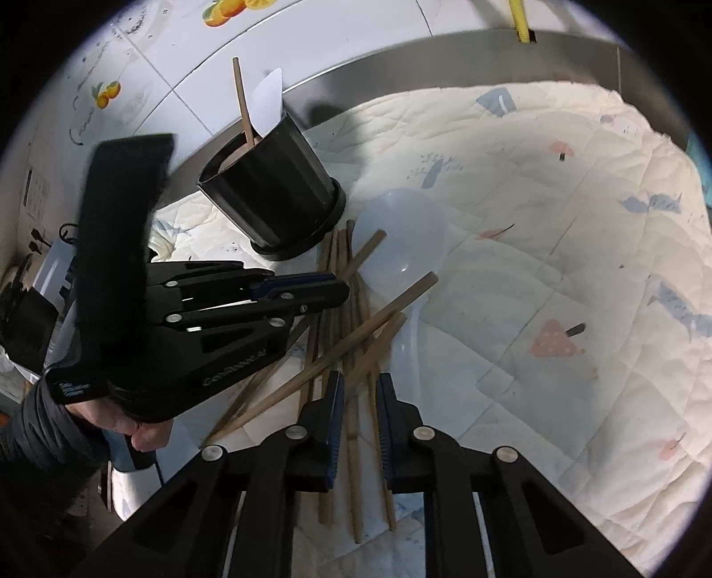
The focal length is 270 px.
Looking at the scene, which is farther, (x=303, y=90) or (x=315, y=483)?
(x=303, y=90)

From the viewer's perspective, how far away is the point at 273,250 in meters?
0.252

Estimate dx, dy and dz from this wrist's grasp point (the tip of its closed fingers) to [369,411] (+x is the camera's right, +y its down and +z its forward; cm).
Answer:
(0.6, 2.6, 2.6)

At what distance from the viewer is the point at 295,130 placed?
0.192 metres

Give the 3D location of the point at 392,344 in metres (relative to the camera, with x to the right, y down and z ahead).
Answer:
(0.021, 0.023, 0.162)

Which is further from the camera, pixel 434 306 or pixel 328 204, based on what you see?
pixel 328 204

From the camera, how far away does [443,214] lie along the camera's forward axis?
0.203 meters

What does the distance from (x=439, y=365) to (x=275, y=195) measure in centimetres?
17.6

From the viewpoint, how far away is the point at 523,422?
0.116m

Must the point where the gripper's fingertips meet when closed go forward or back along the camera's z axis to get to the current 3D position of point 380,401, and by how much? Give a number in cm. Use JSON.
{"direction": "back", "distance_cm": 2.9}

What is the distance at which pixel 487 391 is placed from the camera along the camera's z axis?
5.25 inches

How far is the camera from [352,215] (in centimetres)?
24.7

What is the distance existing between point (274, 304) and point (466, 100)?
304 millimetres

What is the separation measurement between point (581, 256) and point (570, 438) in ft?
0.387

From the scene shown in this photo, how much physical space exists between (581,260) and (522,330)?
7.1 cm

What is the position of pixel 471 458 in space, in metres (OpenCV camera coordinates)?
(0.034, 0.046, 0.069)

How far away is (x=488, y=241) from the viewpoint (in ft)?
0.576

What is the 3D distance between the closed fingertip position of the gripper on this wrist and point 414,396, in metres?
0.040

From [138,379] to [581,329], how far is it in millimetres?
216

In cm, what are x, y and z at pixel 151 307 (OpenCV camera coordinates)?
(-10.0, 0.0, 10.5)

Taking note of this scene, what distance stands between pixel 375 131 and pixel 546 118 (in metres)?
0.210

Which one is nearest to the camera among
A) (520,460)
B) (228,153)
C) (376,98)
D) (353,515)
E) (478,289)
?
(520,460)

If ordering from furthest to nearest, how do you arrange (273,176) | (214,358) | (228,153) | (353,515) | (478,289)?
(228,153) > (273,176) > (478,289) > (353,515) > (214,358)

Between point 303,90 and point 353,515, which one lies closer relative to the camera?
point 353,515

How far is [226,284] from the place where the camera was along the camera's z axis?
156mm

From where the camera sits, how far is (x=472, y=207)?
7.66 inches

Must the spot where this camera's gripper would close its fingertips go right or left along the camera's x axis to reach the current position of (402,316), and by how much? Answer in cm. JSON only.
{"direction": "right", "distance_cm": 2.6}
